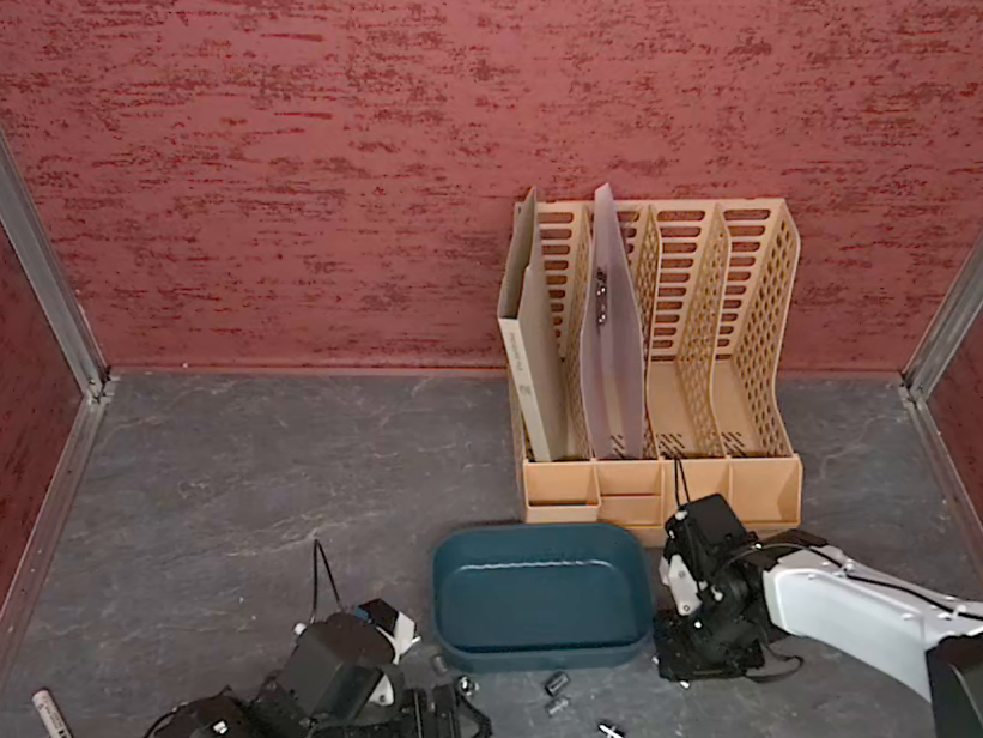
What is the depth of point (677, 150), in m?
0.992
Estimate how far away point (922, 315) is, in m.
1.194
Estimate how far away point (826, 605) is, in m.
0.621
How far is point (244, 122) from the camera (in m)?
0.972
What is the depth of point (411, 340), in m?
1.226
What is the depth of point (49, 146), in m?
1.000
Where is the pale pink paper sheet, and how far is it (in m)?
(612, 395), 1.201 m
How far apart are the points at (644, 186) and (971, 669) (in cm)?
69.8
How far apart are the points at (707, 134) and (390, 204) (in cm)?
37.6
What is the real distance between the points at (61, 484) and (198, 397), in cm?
21.3
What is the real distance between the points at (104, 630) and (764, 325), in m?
0.881
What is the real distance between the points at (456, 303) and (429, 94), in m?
0.301
